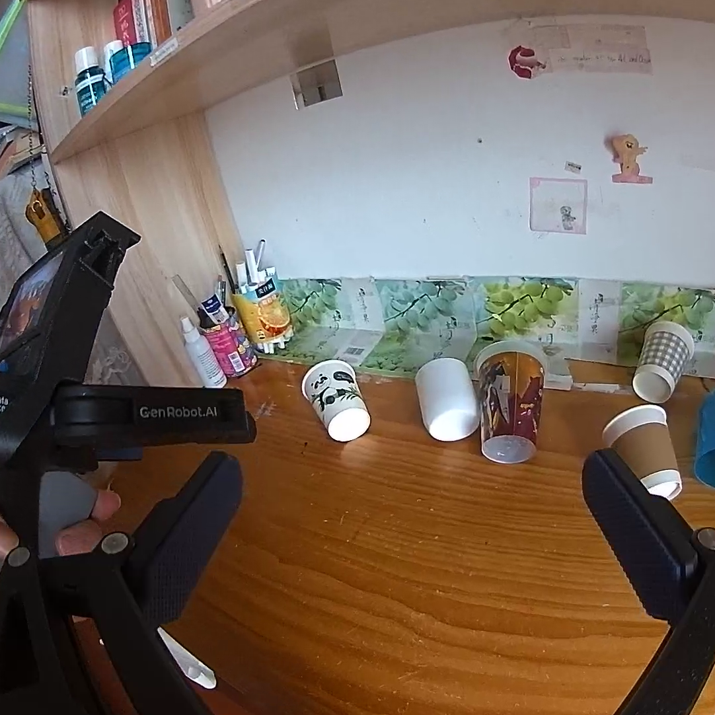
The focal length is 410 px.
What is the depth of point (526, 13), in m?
0.326
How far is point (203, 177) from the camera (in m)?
0.602
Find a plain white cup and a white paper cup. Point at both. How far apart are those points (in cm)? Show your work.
Plain white cup: pixel (442, 385), depth ≈ 45.7 cm
White paper cup: pixel (328, 385), depth ≈ 48.3 cm
Gap across the image ≈ 13.4 cm
Depth gap = 48.3 − 45.7 = 2.6 cm
Straight-line distance = √(gap across the image² + depth gap²) = √(13.4² + 2.6²) = 13.6 cm
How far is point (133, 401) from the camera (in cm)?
12.7
